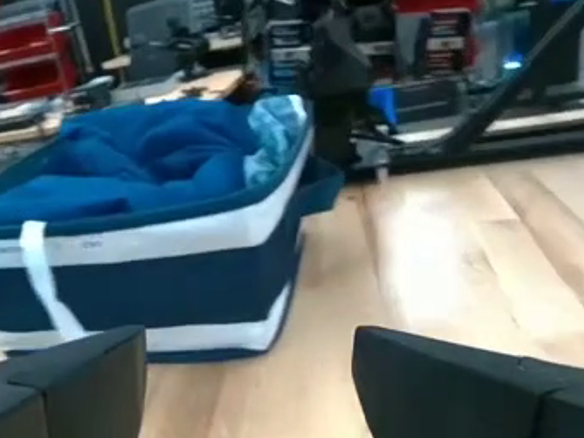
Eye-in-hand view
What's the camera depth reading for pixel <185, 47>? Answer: approximately 2.294 metres
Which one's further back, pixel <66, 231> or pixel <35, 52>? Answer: pixel <35, 52>
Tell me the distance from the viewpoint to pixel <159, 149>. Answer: approximately 0.455 metres
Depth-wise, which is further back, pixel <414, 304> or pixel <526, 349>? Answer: pixel <414, 304>
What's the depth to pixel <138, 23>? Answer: approximately 2.330 metres
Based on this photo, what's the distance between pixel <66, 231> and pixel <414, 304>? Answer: approximately 0.263 metres
